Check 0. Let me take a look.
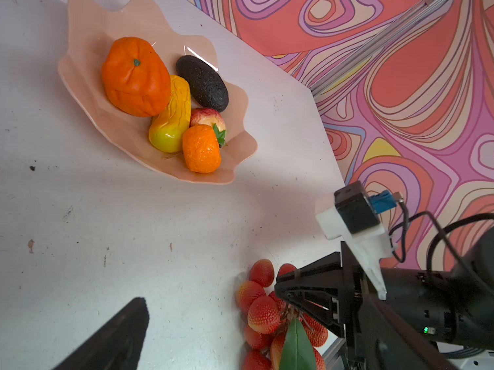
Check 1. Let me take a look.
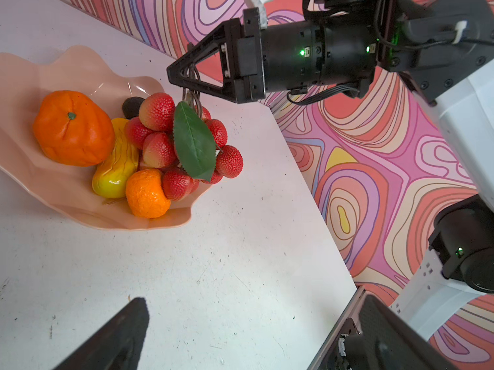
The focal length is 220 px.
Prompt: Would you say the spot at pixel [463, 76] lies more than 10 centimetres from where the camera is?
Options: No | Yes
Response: Yes

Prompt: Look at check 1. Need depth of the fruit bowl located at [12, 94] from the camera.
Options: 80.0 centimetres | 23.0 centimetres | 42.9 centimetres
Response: 23.0 centimetres

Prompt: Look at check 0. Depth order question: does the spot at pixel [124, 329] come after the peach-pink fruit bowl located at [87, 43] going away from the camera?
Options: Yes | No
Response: No

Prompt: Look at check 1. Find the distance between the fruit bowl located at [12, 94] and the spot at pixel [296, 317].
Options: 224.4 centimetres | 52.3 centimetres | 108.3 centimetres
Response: 52.3 centimetres

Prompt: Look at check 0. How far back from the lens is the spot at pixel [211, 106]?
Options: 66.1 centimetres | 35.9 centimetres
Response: 35.9 centimetres

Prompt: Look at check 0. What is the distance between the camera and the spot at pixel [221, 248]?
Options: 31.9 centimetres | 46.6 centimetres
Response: 31.9 centimetres

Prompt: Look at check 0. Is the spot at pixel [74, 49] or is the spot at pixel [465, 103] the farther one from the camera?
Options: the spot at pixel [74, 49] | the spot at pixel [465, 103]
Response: the spot at pixel [465, 103]

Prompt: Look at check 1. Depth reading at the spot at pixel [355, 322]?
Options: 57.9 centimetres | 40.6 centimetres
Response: 57.9 centimetres

